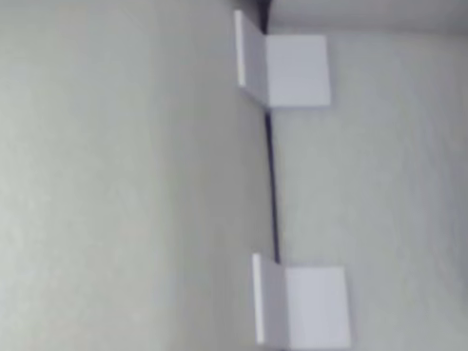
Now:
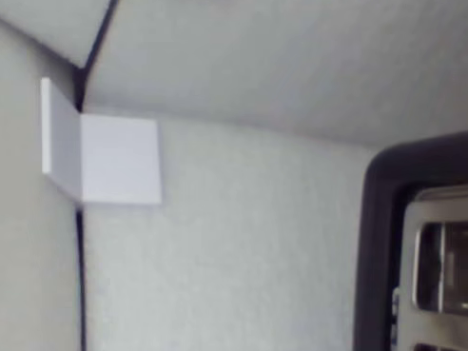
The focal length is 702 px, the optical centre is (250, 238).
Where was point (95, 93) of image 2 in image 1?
[276, 17]
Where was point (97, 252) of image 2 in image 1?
[281, 146]
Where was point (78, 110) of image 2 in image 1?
[263, 33]
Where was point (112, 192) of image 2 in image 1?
[292, 98]
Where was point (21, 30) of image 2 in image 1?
out of view
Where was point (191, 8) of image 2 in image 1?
out of view
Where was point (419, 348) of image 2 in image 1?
out of view
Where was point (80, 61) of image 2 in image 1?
out of view
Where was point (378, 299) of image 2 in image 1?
out of view
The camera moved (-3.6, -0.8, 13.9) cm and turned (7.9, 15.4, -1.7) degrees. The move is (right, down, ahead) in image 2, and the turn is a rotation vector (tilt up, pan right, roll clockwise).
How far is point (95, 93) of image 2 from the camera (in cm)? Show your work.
In image 1: (276, 17)
Lens distortion: small
Without the rotation = (276, 17) rotated by (-7.9, -15.4, 1.7) degrees = (92, 114)
Parallax in y = 114 - 93 = 21 px
Pixels from centre = 114 - 238 = -124 px
Depth = (focal length * move down - pixels from centre * move ahead) / parallax = (702 * (-0.8) - (-124) * 13.9) / 21 = (-561.6 - (-1723.6)) / 21 = 1162 / 21 = 55.3 cm
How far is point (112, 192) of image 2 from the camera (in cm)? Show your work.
In image 1: (292, 98)
Lens distortion: small
Without the rotation = (292, 98) rotated by (-7.9, -15.4, 1.7) degrees = (105, 194)
Parallax in x = 105 - 112 = -7 px, too small to triangulate
Estimated depth ~ 53.9 cm
